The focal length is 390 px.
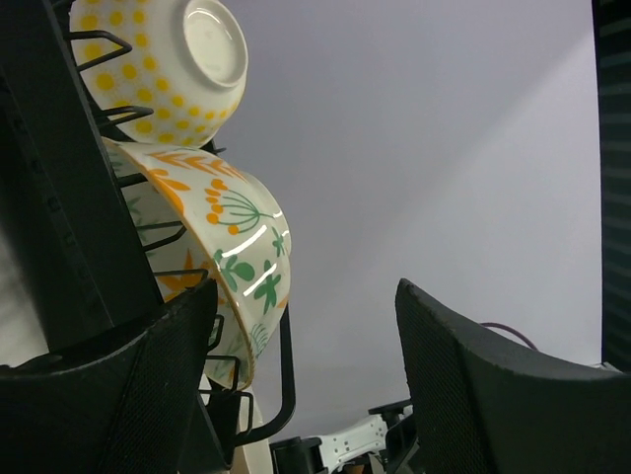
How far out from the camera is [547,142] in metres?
0.835

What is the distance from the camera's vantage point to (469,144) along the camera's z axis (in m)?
0.835

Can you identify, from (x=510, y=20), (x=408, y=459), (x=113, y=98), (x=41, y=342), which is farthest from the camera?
(x=510, y=20)

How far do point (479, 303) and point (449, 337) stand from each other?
0.924 metres

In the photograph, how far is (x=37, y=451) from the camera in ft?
0.208

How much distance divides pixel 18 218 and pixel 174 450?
0.862 feet

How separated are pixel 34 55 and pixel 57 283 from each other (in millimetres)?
234

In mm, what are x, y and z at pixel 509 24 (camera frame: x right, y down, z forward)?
(381, -439, 773)

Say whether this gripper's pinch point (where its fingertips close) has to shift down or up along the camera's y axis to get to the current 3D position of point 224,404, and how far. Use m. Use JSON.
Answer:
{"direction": "down", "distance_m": 0.057}

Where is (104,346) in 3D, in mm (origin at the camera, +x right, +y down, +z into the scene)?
(-50, 24, 87)

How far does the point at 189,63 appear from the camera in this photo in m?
0.230

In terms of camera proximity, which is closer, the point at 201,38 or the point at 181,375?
the point at 181,375

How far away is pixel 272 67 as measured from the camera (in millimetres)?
767

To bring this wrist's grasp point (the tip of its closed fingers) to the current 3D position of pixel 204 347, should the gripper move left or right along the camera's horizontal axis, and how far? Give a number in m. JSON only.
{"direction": "left", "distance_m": 0.033}

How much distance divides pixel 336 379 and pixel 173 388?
0.913m

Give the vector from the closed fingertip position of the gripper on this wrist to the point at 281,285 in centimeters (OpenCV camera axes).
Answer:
(-0.8, -0.6, 0.6)

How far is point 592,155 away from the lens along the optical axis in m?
0.847

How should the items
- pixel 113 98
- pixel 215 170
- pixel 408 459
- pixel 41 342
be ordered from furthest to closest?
pixel 408 459 → pixel 41 342 → pixel 113 98 → pixel 215 170

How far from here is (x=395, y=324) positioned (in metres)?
0.936

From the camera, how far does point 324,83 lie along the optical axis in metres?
0.785

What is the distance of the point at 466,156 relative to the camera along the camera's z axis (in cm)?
84.1

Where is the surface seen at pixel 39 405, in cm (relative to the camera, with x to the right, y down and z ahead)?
(-4.5, 2.6, 6.1)

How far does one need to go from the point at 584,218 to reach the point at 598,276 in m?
0.159

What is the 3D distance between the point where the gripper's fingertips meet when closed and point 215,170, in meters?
0.060

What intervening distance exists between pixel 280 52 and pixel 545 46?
54.6 cm

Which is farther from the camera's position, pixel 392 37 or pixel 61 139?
pixel 392 37

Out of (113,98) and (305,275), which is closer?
(113,98)
